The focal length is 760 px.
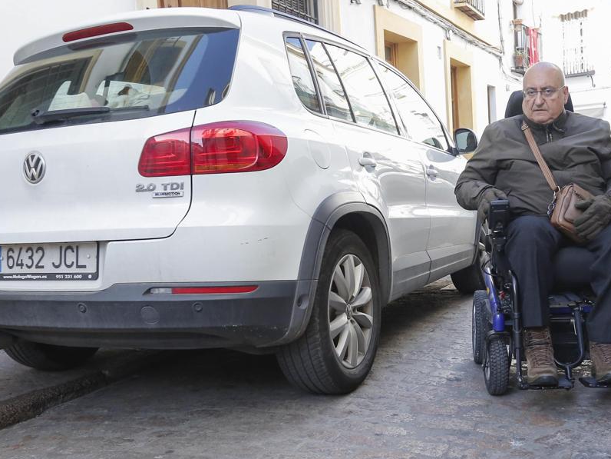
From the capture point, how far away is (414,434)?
300 centimetres

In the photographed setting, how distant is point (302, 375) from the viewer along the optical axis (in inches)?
132

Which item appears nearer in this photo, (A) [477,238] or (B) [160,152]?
(B) [160,152]

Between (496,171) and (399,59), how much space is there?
827cm

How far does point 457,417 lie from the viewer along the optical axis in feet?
10.4

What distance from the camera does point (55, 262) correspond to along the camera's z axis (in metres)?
3.00

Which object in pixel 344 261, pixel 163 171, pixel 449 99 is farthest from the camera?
pixel 449 99

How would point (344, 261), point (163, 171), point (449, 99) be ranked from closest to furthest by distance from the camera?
point (163, 171)
point (344, 261)
point (449, 99)

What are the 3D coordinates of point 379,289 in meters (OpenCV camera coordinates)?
(0.37, 0.30, 3.80)

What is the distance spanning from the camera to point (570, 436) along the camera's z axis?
2.88 m

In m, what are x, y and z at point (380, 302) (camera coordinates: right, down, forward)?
(0.38, 0.37, 3.79)

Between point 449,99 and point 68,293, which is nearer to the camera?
point 68,293

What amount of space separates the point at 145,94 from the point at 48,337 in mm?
1055

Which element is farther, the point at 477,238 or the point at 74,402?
the point at 477,238

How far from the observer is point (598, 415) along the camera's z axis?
3092mm

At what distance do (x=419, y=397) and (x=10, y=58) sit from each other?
3341 mm

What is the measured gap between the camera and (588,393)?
3411 millimetres

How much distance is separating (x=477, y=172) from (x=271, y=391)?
4.76ft

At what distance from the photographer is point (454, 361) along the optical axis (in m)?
4.08

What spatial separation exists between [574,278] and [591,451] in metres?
0.86

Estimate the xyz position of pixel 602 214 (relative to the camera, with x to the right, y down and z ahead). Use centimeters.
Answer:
(127, -7, 314)

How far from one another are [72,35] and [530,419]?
2551 millimetres

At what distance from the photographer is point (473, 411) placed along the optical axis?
3.23 m
